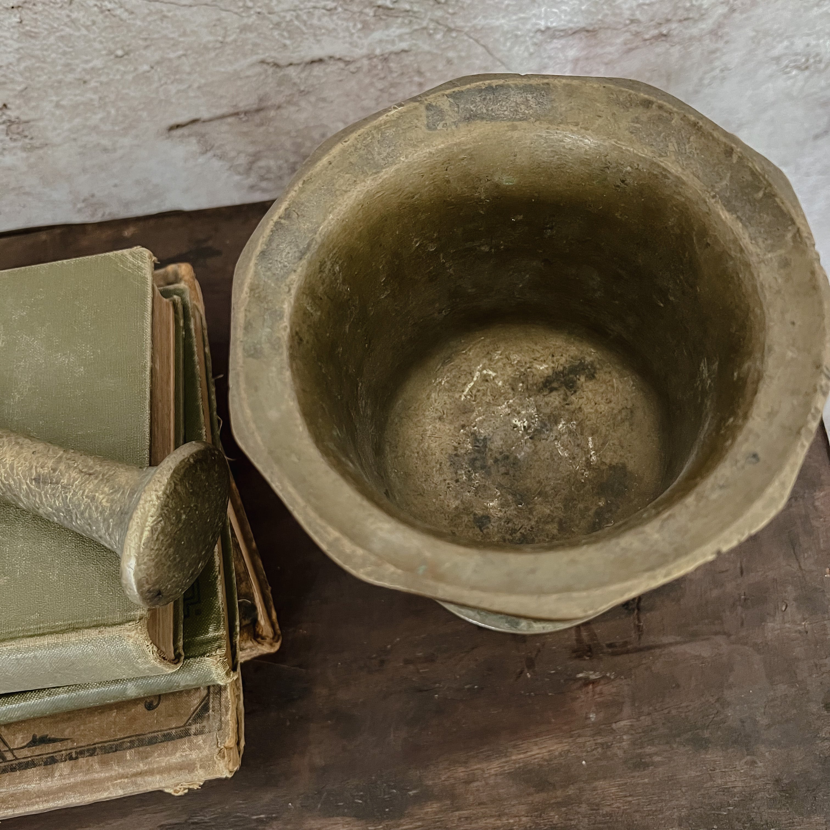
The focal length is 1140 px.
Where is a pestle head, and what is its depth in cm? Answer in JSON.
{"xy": [174, 524], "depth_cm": 25.0}
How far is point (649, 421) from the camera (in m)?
0.306
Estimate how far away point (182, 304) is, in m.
0.331
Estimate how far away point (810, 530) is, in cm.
33.7
